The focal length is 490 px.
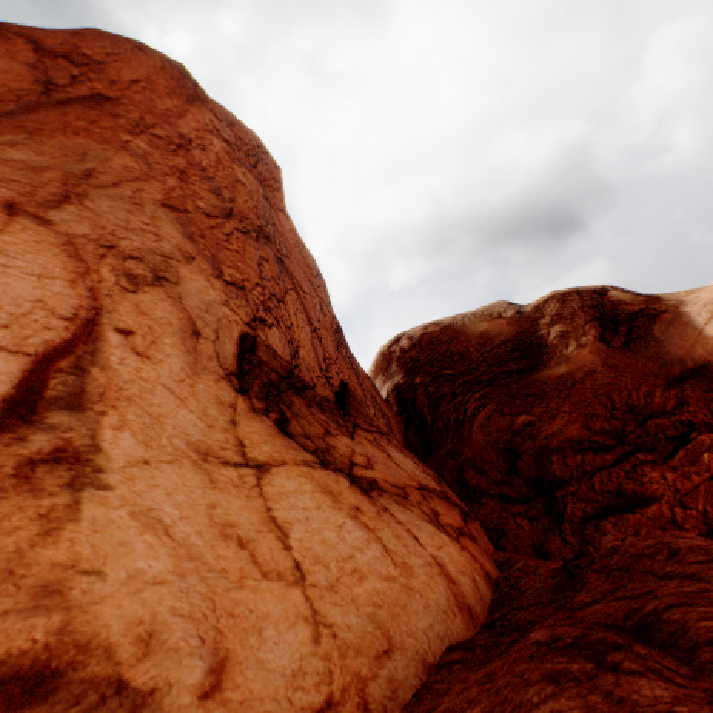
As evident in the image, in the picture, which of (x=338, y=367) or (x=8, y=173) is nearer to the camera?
(x=8, y=173)

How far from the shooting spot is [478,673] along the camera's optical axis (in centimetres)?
399

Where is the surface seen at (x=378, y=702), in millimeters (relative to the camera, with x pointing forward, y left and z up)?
(4527, -196, -3255)

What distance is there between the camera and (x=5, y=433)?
4420mm

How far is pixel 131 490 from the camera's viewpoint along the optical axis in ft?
15.3

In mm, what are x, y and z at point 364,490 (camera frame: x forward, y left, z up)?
(6828, -96, -1880)

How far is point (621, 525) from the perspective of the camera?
48.8 feet

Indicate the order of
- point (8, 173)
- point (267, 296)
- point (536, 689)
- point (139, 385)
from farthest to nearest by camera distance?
1. point (267, 296)
2. point (8, 173)
3. point (139, 385)
4. point (536, 689)

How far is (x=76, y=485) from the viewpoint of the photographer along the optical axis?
437 cm

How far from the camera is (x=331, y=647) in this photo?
460cm

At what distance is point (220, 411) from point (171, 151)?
623 centimetres

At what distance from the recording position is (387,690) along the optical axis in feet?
15.2

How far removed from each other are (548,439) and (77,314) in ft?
48.2

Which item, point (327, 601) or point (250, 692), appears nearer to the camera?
point (250, 692)

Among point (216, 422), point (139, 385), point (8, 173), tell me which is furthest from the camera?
point (8, 173)

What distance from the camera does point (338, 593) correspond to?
5066mm

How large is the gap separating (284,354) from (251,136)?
7398 mm

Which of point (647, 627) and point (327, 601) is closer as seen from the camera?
point (647, 627)

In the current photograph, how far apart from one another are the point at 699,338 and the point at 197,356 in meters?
16.3

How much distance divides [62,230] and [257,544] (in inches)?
195

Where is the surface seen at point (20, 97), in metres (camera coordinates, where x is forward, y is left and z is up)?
(8.55, 5.93, 4.54)

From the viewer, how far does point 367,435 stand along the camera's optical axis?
908 cm

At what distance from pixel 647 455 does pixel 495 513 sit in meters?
4.88
